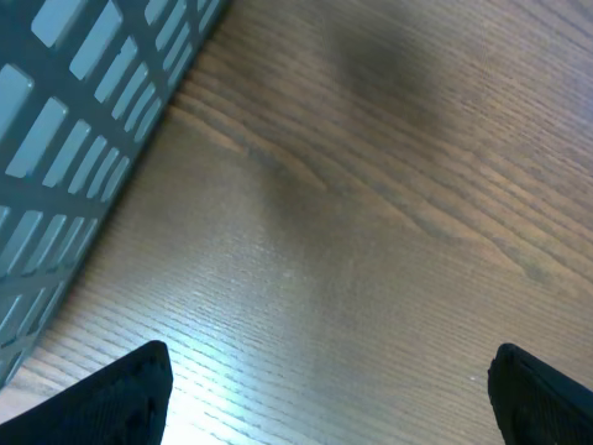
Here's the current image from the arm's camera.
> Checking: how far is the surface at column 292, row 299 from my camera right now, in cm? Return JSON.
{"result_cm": 27.3}
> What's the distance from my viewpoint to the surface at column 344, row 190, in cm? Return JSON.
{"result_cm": 28.3}
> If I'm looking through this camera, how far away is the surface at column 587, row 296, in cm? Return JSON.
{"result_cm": 29.0}
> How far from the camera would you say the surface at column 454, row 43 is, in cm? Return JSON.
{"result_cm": 30.0}
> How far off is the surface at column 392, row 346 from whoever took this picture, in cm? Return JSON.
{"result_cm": 27.5}
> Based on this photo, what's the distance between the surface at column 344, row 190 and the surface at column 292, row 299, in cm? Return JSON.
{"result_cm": 8.4}
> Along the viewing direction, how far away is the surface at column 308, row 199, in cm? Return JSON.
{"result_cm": 28.0}
